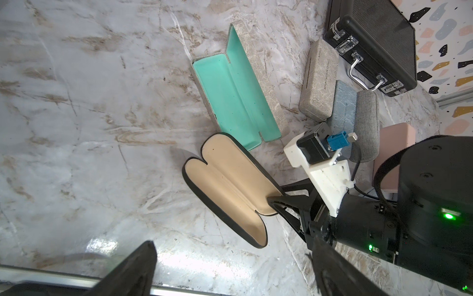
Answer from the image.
To touch the teal case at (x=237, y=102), the robot must shift its gripper 0.7 cm right, 3.2 cm up and 23.6 cm forward.
